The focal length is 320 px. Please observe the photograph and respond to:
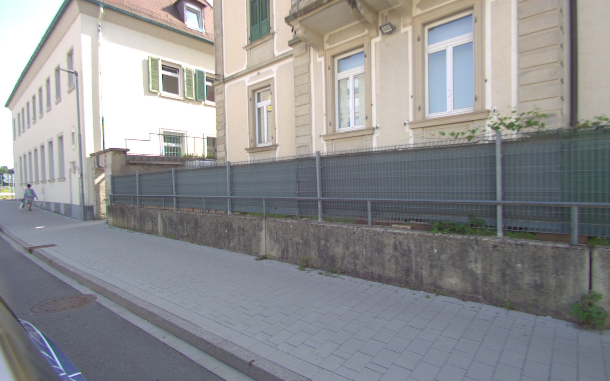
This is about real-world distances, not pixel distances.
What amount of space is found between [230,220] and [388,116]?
4212 millimetres

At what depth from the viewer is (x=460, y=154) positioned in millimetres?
3739

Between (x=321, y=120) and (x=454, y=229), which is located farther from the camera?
(x=321, y=120)

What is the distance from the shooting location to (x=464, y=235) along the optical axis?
3.53 metres

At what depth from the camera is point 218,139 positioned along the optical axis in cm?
1551

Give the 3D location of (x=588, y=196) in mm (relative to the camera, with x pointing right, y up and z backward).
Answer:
(2676, -61, -2939)

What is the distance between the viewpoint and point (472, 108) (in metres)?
6.26

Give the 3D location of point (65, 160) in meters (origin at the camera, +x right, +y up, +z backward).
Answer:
(-11.89, 1.41, -16.05)

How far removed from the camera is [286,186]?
225 inches

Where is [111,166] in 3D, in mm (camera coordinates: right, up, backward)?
(-7156, 831, -12033)

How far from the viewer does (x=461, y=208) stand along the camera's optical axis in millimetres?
3765

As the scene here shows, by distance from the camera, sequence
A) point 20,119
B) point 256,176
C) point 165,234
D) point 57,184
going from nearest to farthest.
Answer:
point 256,176
point 165,234
point 57,184
point 20,119

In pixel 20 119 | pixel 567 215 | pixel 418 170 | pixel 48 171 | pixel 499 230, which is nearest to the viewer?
pixel 567 215

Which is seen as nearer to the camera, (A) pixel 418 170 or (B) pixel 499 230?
(B) pixel 499 230

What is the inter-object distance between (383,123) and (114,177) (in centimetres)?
989

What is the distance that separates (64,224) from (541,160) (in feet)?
50.9

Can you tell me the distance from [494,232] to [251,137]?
30.0ft

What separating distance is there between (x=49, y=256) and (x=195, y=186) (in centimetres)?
338

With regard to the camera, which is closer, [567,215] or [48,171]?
[567,215]

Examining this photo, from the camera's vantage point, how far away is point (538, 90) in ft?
17.9

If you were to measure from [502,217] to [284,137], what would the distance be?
757 cm

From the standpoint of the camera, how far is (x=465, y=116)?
6166mm

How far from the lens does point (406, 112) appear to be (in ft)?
23.0
